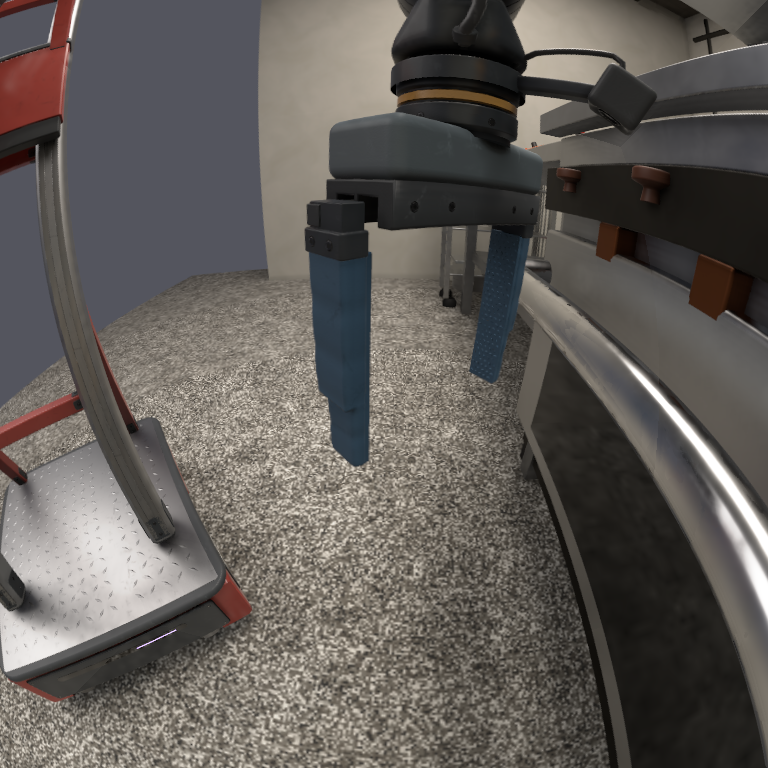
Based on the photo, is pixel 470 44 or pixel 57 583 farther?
pixel 57 583

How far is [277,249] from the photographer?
2599mm

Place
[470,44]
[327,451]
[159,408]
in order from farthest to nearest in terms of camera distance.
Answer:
[159,408]
[327,451]
[470,44]

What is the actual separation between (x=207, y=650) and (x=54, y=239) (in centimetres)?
75.7

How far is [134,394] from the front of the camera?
4.115ft

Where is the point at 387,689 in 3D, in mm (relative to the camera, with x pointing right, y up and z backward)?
(6, -534, -449)

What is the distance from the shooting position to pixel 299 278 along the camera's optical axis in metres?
2.725

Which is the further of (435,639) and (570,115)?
(435,639)

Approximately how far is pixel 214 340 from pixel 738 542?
1962 mm

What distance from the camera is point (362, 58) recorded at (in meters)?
1.772

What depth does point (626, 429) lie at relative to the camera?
0.689ft

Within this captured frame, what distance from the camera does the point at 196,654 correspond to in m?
0.467

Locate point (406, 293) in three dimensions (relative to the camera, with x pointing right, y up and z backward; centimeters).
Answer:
(15.3, 61.7, -233.6)

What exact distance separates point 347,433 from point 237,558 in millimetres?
690

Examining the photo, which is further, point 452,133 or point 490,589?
point 490,589

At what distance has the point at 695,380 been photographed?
254 millimetres

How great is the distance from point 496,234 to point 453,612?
2.186 ft

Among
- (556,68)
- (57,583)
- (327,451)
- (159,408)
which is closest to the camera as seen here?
(57,583)

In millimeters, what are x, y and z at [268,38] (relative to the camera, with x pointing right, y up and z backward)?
(-886, 2651, -1645)

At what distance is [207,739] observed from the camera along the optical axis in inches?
12.65

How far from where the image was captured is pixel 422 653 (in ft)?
1.675

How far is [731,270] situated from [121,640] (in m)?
0.886

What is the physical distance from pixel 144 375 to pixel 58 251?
1267 millimetres
